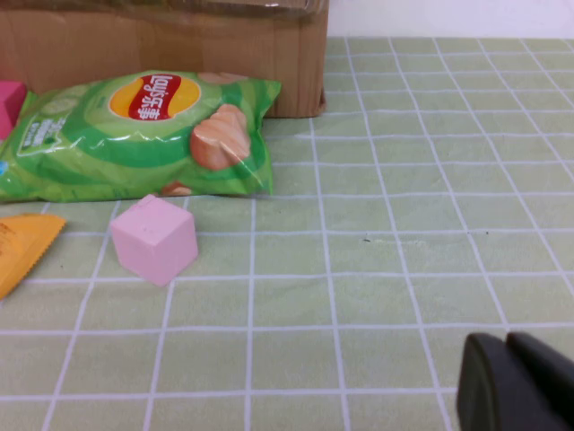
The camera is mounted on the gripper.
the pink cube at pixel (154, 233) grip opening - 0.054 m.
